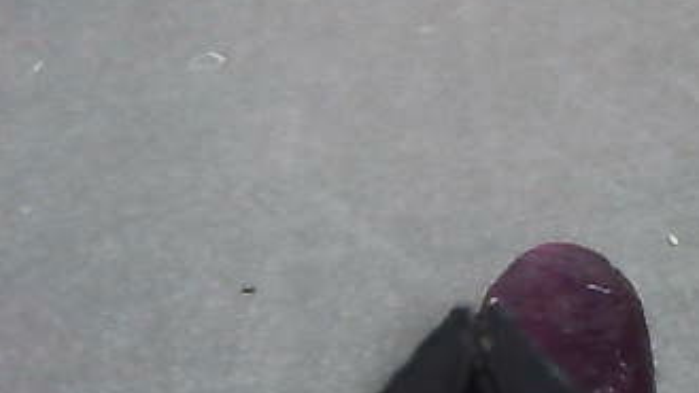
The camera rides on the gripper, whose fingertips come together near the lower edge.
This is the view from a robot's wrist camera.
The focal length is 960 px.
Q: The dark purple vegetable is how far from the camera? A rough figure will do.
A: Roughly 9 inches from the viewpoint.
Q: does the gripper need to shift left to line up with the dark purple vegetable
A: no
